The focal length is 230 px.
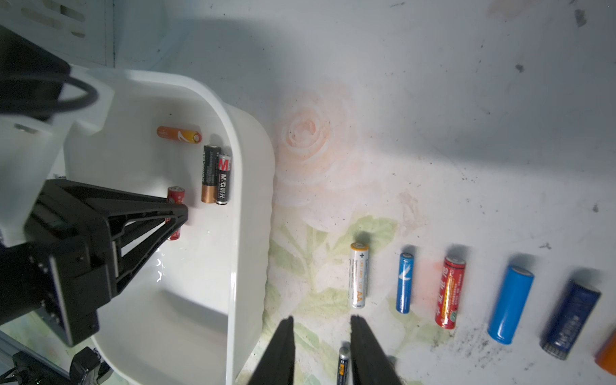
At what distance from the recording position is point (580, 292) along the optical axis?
133 mm

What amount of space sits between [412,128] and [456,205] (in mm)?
59

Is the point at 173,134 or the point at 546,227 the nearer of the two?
the point at 546,227

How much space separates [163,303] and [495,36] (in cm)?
36.7

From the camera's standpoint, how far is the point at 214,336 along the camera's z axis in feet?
0.798

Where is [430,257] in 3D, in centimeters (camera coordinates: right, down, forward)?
(9.2, 4.6, 16.8)

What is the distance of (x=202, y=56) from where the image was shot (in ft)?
0.685

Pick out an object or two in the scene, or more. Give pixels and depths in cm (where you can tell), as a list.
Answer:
- shallow white plastic storage box (250, 169)
- floral counter (446, 127): 15.2 cm

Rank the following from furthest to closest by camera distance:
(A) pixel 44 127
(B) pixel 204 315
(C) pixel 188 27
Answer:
(B) pixel 204 315 > (C) pixel 188 27 > (A) pixel 44 127

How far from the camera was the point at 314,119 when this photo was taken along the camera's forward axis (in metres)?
0.182

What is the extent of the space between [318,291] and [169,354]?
163 millimetres

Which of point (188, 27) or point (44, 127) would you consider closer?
point (44, 127)

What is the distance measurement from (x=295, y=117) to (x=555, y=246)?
19.6cm

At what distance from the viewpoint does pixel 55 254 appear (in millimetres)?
121

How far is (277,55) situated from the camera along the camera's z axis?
0.606 ft

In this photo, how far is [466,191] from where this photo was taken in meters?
0.154

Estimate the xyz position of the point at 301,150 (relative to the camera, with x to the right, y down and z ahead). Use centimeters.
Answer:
(-0.5, -3.2, 19.0)

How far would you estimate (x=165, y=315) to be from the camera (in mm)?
257
